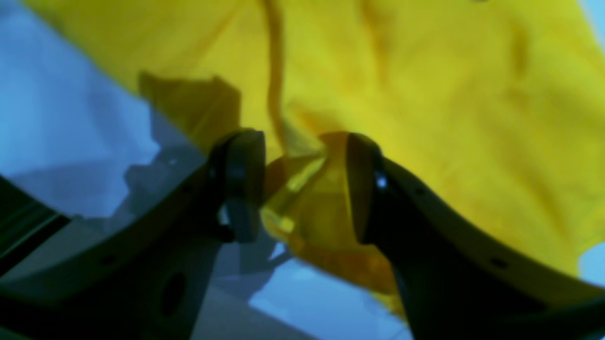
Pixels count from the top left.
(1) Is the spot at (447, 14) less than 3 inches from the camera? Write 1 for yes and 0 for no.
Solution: 0
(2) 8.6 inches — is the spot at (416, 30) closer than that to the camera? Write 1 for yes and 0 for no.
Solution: 1
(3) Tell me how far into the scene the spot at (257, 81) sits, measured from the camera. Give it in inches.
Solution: 5.0
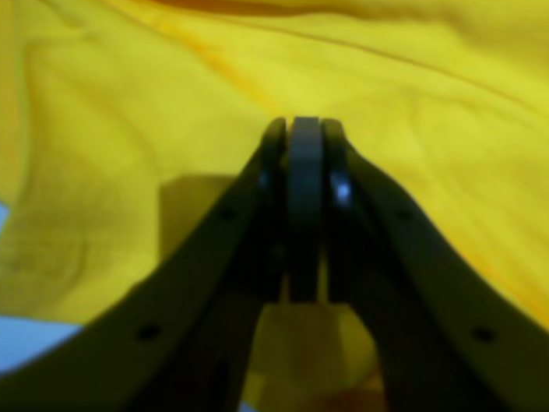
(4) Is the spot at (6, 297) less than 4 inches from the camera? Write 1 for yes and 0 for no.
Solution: 0
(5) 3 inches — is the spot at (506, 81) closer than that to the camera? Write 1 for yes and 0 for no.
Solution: 0
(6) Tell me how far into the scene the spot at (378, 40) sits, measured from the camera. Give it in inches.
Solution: 5.0
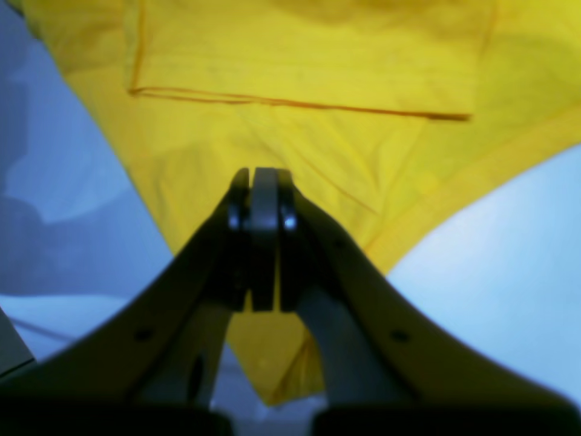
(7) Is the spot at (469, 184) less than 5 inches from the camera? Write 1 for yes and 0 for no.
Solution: 0
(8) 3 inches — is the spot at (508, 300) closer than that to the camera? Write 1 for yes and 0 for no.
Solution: 0
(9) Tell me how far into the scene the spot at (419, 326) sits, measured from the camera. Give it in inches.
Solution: 2.5
